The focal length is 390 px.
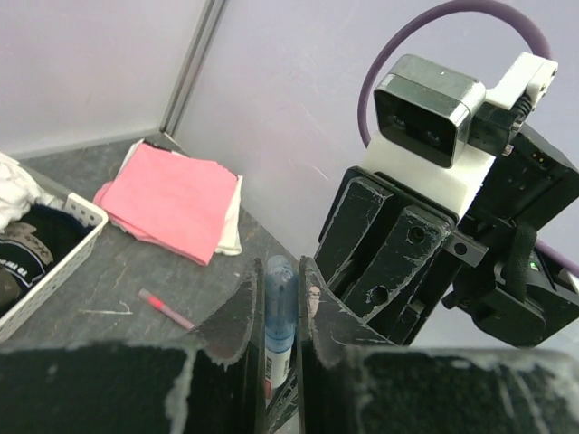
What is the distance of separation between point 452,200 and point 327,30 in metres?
0.577

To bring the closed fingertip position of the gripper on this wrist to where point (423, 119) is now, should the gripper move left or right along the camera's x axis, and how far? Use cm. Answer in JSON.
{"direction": "right", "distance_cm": 5.9}

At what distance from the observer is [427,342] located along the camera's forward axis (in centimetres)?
77.2

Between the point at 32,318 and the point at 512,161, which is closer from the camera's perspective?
the point at 512,161

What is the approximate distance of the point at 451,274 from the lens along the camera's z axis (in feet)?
0.651

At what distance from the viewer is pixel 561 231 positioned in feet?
1.934

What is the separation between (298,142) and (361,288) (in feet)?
2.023

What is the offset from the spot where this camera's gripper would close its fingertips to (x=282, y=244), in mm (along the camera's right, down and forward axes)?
(-13, 42, 714)

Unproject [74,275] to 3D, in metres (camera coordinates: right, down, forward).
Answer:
(-0.306, 0.083, 0.553)

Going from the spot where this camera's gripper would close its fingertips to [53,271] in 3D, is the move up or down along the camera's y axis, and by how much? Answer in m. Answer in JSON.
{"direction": "down", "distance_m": 0.045}

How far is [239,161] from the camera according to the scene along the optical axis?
0.863m

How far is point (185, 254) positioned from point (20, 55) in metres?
0.379

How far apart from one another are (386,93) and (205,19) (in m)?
0.721

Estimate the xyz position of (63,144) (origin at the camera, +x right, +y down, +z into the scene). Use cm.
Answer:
(-41.5, -13.4, 71.4)

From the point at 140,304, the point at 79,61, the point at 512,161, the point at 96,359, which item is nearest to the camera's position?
the point at 96,359

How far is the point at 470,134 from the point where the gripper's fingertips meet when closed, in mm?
100

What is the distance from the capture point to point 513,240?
250 millimetres

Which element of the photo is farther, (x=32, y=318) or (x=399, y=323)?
(x=32, y=318)

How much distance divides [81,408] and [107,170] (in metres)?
0.768

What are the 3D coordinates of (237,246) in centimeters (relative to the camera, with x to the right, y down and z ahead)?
(-9.7, 5.5, 72.9)

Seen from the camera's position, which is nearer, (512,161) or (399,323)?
(399,323)

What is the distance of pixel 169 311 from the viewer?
57.9cm

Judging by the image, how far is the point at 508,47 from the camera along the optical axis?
0.551 m

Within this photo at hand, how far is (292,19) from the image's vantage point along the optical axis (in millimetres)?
700

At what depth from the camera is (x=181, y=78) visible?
0.843m

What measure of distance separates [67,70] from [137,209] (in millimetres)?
250

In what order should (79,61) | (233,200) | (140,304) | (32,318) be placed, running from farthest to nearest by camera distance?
(233,200)
(79,61)
(140,304)
(32,318)
